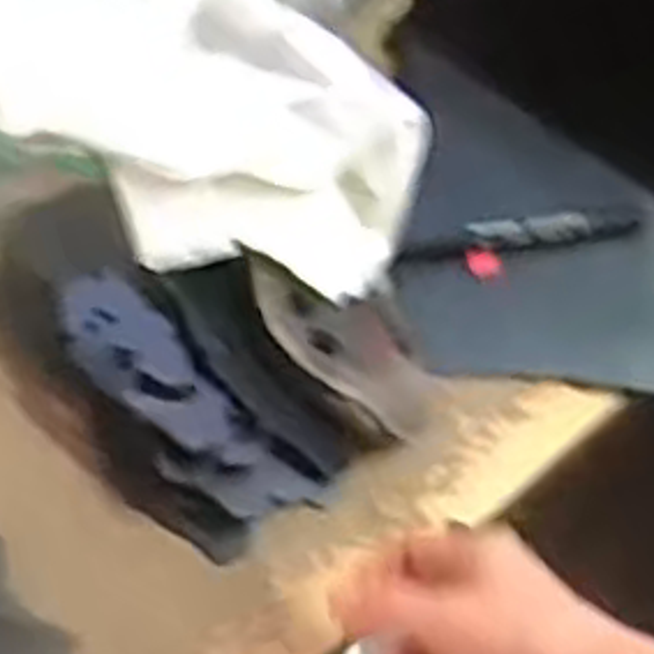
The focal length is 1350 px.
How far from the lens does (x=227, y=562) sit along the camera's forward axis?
25.89 inches

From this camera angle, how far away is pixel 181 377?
26.00 inches

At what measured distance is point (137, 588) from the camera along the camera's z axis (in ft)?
2.125

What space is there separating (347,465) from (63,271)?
17.6cm

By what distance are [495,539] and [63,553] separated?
0.221m

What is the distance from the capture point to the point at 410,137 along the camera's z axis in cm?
71.2

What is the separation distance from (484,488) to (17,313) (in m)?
0.255

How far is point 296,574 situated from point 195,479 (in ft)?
0.220

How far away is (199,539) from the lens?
0.656 meters

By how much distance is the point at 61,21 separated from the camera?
2.432 feet

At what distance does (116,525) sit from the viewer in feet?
2.166

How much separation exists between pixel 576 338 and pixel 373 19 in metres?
0.207

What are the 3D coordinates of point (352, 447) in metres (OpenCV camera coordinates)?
(0.012, 0.060, 0.683)

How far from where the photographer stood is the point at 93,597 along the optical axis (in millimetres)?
644

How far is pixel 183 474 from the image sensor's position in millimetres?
658

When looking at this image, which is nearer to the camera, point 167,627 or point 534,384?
point 167,627

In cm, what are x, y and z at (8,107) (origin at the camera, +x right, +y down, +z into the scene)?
(-17.1, -11.8, 71.3)

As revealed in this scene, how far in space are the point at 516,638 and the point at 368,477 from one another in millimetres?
189

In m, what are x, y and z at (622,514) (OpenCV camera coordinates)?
(0.335, 0.215, 1.596)
